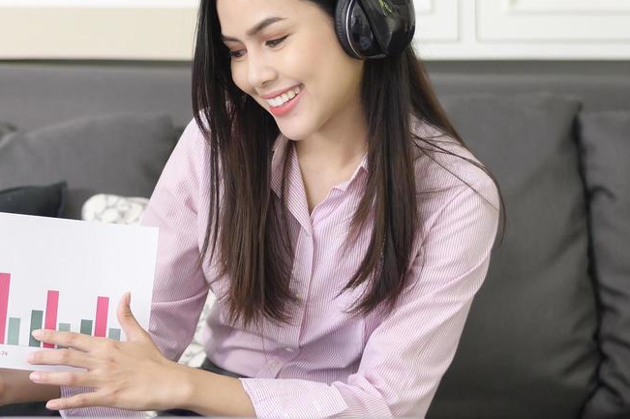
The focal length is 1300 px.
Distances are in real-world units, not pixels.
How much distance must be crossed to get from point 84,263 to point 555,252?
101cm

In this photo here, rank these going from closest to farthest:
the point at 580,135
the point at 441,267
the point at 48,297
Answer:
the point at 48,297 → the point at 441,267 → the point at 580,135

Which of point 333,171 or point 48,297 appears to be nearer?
point 48,297

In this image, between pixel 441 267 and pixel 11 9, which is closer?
pixel 441 267

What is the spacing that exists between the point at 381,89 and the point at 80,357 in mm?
510

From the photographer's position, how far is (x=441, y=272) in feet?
4.69

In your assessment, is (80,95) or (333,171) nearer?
(333,171)

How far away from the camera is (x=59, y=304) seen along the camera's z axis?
1.17 m

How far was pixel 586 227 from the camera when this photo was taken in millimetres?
2065

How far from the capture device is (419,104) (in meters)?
1.54

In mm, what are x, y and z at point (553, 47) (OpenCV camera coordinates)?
(437, -298, 2452)

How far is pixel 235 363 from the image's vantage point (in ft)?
5.22

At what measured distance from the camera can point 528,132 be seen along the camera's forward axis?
6.76 feet

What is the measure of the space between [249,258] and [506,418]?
65cm

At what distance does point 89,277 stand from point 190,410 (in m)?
0.37

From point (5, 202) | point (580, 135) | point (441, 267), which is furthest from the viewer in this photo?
point (580, 135)

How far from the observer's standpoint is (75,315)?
1.18m

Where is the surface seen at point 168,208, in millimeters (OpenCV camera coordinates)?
(-175, -1, 1543)

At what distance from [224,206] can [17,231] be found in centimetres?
40

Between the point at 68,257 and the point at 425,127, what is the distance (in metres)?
0.54

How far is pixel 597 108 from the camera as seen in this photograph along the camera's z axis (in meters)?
2.26

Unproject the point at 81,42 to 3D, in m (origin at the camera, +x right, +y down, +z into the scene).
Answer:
(-0.42, -0.30, 2.31)

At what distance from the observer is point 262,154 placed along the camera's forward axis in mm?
1546
